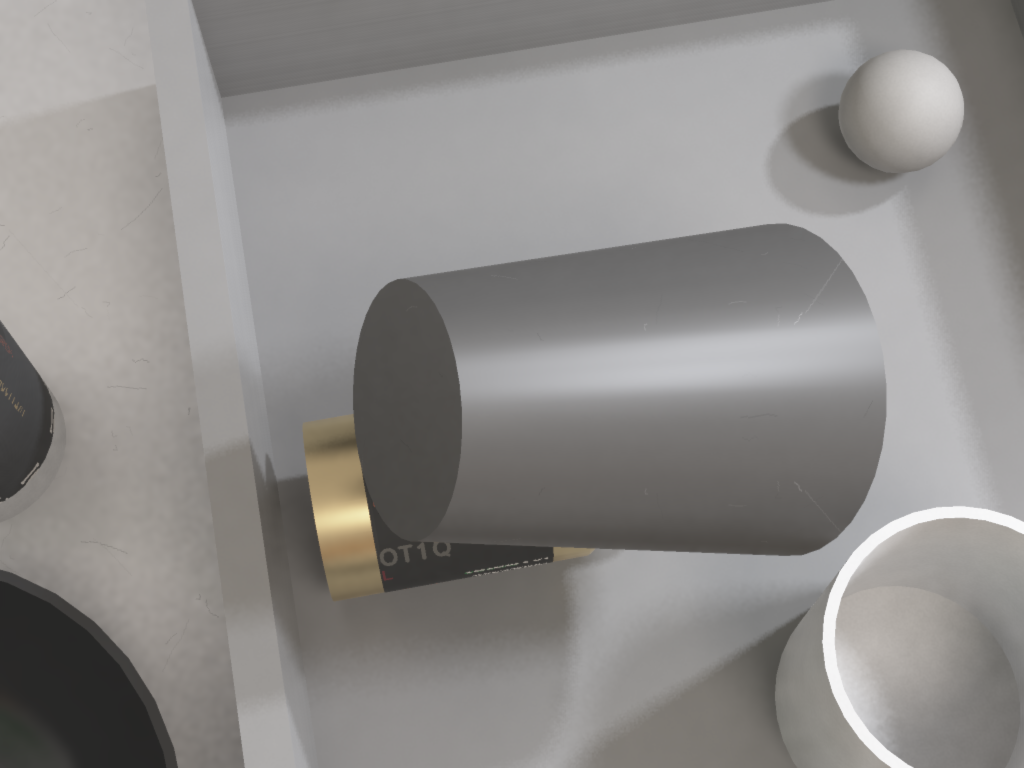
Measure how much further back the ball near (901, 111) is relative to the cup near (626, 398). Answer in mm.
Around 145 mm.
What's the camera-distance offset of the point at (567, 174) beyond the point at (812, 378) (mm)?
Around 159 mm.
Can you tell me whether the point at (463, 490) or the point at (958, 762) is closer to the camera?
The point at (463, 490).
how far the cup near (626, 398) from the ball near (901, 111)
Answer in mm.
Around 195 mm.
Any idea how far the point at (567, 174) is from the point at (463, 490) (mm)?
Around 210 mm.
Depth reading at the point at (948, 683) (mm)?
Around 499 mm.
